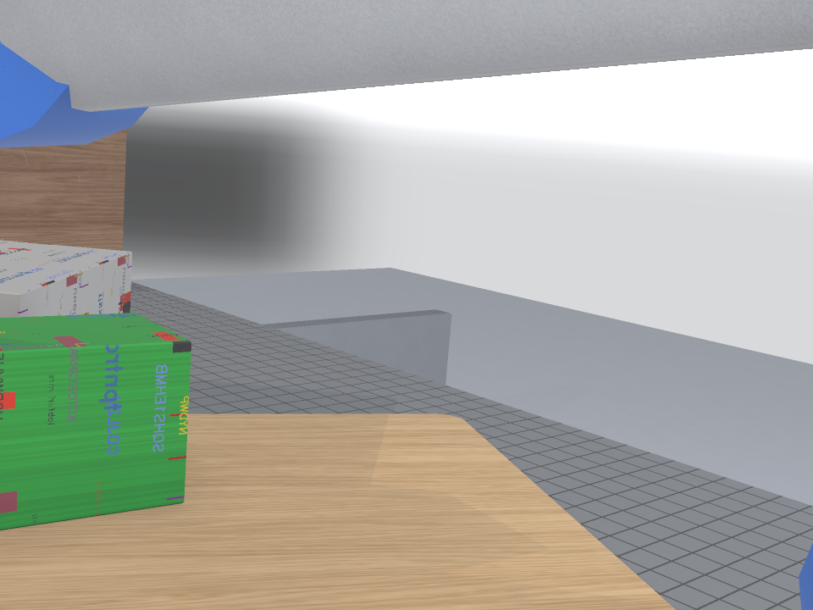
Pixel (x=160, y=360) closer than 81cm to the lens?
Yep
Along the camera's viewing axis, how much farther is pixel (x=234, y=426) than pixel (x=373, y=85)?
About 37.8cm
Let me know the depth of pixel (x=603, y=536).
About 50.1cm
